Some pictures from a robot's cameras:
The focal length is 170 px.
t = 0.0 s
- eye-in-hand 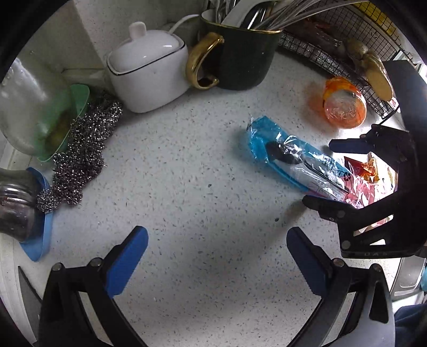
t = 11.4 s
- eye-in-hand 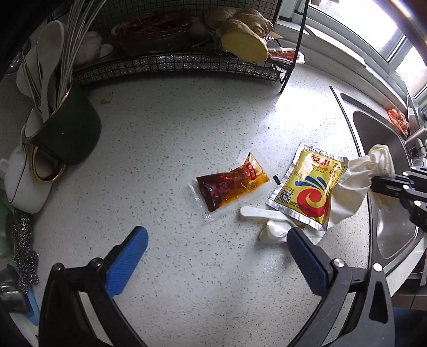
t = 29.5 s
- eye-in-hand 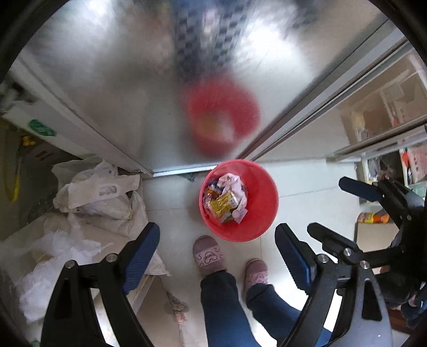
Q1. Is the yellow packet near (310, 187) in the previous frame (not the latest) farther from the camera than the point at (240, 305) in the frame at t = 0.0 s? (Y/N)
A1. Y.

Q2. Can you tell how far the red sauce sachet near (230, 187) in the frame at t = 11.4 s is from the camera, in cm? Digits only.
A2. 19.9

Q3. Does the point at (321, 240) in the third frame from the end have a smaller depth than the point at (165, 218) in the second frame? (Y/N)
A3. Y.

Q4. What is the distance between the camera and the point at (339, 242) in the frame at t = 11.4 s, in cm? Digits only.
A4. 18.6

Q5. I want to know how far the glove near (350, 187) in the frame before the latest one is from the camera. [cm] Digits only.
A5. 17.3

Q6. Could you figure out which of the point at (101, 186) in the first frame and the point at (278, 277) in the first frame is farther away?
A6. point at (101, 186) in the first frame

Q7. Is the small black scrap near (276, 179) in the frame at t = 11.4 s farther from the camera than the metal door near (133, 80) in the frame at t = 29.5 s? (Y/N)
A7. Y.

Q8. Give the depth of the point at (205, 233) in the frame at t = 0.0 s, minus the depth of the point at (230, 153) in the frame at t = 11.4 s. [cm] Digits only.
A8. -8.3

